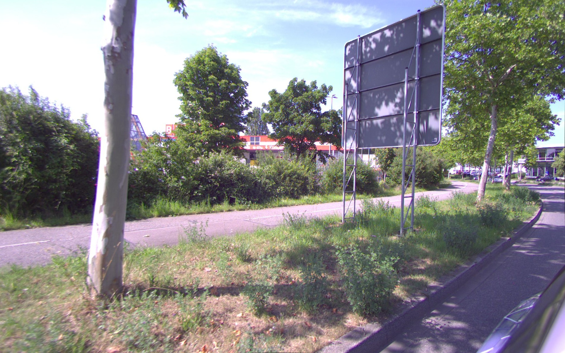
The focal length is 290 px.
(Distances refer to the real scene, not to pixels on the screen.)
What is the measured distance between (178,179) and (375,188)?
45.7 ft

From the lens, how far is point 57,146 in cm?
829

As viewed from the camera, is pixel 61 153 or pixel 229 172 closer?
pixel 61 153

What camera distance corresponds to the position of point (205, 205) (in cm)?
1021

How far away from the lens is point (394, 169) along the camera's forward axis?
2841 centimetres

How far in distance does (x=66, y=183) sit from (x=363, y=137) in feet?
29.2

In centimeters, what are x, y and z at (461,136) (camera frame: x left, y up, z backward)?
(-1528, 297, -2438)

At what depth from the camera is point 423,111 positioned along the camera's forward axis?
706 cm

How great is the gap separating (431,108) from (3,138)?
34.2 ft

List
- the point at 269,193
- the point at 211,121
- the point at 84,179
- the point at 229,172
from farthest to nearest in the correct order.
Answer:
the point at 211,121 > the point at 269,193 > the point at 229,172 > the point at 84,179

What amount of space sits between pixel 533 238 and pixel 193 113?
57.4 feet

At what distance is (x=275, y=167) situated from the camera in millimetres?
14776

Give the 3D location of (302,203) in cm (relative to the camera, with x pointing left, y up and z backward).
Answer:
(-110, -133, -1354)

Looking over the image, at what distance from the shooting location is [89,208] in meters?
8.49

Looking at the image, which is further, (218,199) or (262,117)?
(262,117)

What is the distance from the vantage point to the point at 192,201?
10.6 metres

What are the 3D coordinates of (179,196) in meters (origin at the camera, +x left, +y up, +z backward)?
(3.67, -0.85, -10.87)

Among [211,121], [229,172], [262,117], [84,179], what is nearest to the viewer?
[84,179]

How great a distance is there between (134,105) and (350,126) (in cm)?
626

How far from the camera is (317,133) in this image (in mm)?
21223

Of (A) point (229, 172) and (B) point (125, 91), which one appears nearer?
(B) point (125, 91)

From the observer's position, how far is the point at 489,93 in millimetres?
13516

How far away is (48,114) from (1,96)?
1.16 meters
